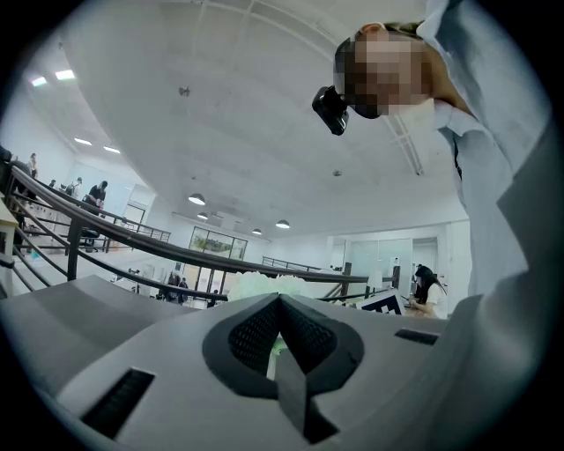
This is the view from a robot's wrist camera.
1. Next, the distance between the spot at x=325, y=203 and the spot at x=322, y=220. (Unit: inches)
28 in
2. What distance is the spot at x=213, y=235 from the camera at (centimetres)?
653 cm
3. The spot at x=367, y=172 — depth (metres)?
3.20 m
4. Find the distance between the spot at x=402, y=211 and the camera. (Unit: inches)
105 in
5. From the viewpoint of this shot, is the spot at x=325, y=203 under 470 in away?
yep
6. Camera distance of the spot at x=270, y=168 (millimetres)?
3976 mm
